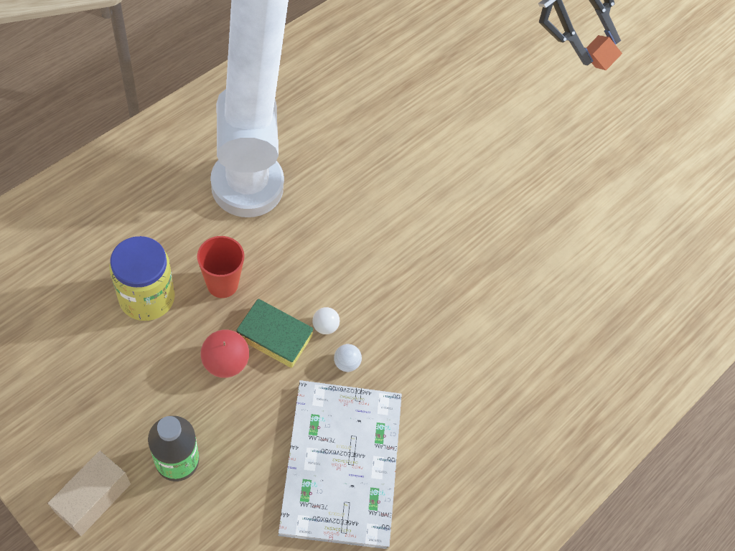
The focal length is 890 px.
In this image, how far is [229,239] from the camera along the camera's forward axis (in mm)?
1376

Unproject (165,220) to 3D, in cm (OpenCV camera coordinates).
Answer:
(-33.6, -9.1, 148.5)

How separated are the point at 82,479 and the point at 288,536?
0.294 meters

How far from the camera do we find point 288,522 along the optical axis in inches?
49.60

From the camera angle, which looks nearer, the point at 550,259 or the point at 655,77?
the point at 550,259

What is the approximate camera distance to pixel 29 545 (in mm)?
1835

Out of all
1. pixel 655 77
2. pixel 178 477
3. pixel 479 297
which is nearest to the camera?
pixel 178 477

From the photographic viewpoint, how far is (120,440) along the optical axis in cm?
130.6

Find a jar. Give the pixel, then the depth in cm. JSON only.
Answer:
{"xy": [142, 278], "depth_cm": 129.2}

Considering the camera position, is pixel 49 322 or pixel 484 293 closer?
pixel 49 322

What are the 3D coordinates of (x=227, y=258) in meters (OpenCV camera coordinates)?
(-0.222, -0.027, 1.419)

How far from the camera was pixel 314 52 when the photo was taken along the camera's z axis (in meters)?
1.691

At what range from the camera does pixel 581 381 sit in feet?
4.708

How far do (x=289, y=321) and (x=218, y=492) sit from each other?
280 millimetres

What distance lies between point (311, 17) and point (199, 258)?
61.8 cm

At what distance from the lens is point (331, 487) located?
129.0 cm

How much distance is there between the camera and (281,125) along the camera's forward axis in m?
1.603

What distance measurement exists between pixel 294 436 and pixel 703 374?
0.678 m
